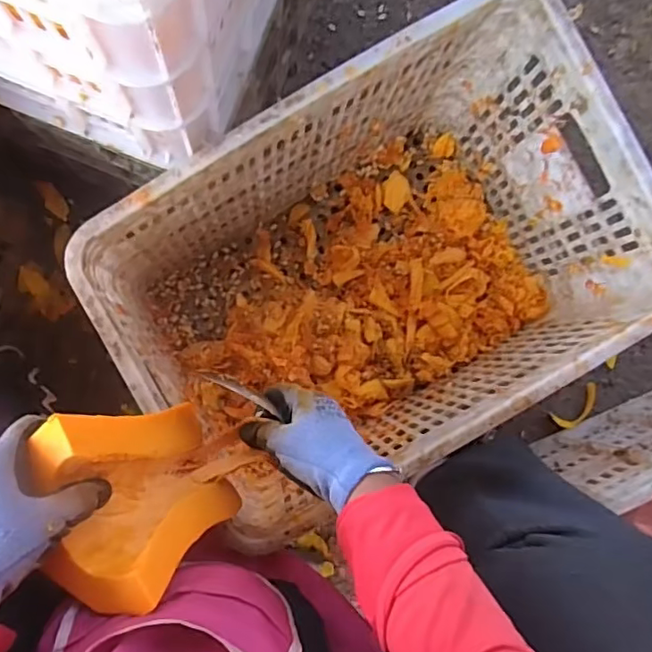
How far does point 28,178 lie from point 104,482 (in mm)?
642

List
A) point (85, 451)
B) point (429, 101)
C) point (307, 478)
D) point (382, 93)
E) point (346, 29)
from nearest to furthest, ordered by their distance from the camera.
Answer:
1. point (85, 451)
2. point (307, 478)
3. point (382, 93)
4. point (429, 101)
5. point (346, 29)

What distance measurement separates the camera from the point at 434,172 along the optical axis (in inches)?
34.03

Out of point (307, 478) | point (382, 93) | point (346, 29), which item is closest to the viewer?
point (307, 478)

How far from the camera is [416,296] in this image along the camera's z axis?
81.1 centimetres

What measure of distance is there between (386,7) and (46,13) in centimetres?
62.6

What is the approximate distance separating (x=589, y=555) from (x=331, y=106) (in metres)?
0.458

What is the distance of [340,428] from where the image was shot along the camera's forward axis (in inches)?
18.46

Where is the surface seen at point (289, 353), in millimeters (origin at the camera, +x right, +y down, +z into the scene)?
(-53, 42, 759)

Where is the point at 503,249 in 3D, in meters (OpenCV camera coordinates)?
(0.238, -0.097, 0.846)

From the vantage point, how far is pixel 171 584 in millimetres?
394

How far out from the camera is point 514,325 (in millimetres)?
843

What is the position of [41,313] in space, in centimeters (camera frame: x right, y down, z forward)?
(-40.6, -1.4, 78.5)

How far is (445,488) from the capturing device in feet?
2.180

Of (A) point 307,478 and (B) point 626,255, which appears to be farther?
(B) point 626,255

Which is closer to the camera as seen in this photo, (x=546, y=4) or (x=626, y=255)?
(x=546, y=4)

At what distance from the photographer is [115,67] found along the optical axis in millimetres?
402

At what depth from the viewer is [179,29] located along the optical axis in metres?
0.380

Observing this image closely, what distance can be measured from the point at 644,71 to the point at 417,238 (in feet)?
1.289

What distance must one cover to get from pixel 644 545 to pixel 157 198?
0.493 metres

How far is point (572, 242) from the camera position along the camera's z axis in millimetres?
733

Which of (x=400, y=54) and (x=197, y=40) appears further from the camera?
(x=400, y=54)

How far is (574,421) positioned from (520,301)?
0.199 metres
